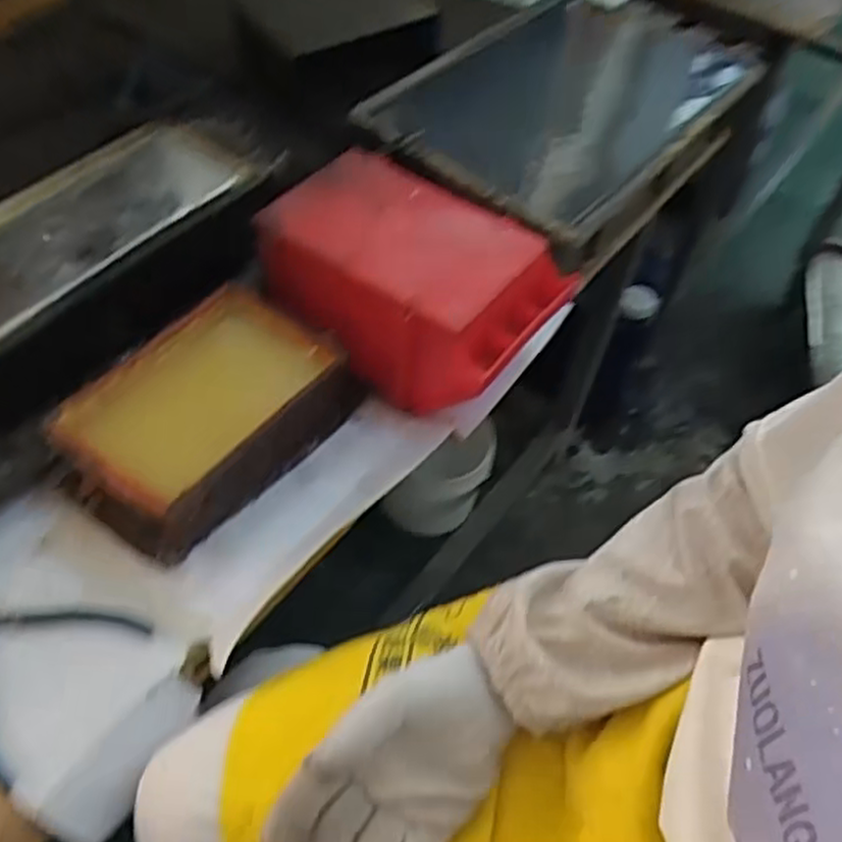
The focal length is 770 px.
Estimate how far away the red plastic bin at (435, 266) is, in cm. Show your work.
Opposite edges: (311, 175), (510, 361)
Actual size ≈ 22.6 cm
Size in pixels = √((510 − 311)² + (361 − 175)²) = 272 px
Distance = focal length × actual size ÷ size in pixels = 770 × 22.6 ÷ 272 = 64.0 cm
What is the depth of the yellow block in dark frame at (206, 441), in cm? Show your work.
Opposite edges: (87, 508), (308, 326)
Actual size ≈ 22.1 cm
Size in pixels = √((308 − 87)² + (508 − 326)²) = 286 px
Distance = focal length × actual size ÷ size in pixels = 770 × 22.1 ÷ 286 = 59.5 cm
